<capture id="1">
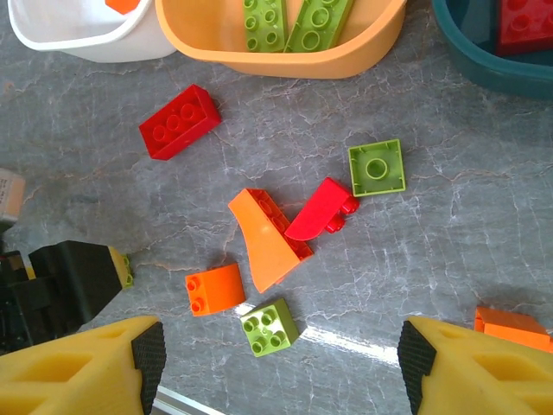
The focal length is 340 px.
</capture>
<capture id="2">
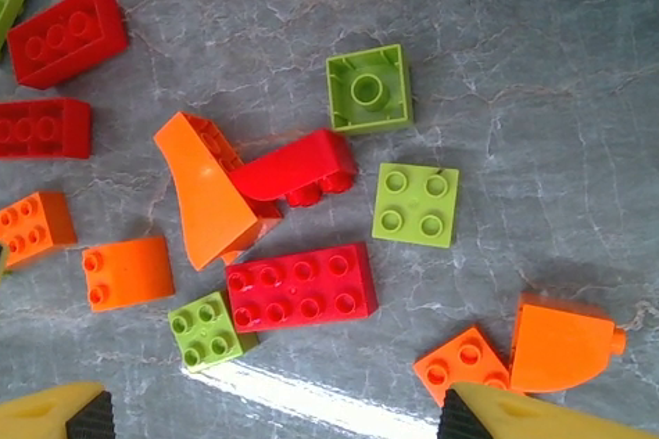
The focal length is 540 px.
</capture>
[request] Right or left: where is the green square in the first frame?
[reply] right
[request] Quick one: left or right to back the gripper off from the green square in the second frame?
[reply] right
